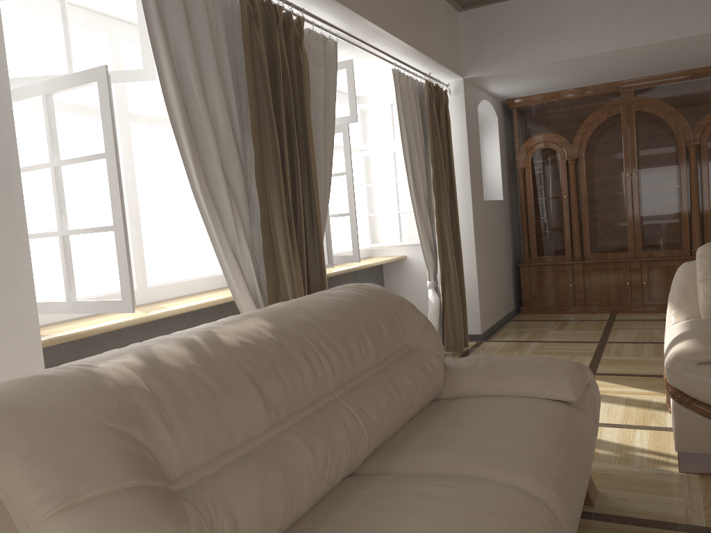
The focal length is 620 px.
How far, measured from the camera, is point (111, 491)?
41.1 inches

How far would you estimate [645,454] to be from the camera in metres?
2.76

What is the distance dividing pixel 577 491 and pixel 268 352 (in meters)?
0.93

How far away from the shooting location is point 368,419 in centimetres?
177

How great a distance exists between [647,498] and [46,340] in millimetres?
2376

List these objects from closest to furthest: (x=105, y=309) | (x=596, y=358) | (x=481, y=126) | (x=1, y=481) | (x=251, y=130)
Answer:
(x=1, y=481), (x=105, y=309), (x=251, y=130), (x=596, y=358), (x=481, y=126)

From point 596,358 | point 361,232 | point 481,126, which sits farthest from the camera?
point 481,126

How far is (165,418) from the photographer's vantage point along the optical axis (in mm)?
1238

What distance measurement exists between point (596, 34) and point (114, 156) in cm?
402

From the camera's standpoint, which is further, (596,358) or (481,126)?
(481,126)

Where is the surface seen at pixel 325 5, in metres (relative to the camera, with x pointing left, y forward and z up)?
(0.16, 3.26, 1.38)

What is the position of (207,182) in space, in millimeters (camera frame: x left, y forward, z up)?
(617, 2562, 348)

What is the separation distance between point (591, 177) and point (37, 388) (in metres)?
6.04

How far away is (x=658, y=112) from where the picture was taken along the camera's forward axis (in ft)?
19.5

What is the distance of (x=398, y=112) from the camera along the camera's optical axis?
4420mm

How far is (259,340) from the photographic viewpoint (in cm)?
165

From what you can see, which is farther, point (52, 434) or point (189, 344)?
point (189, 344)

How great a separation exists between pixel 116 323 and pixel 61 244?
0.42 meters

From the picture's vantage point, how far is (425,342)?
236 centimetres

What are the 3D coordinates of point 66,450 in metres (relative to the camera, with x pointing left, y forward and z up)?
(0.49, 1.05, -0.31)

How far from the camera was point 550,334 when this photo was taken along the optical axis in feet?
18.1

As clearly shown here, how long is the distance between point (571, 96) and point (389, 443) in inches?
209
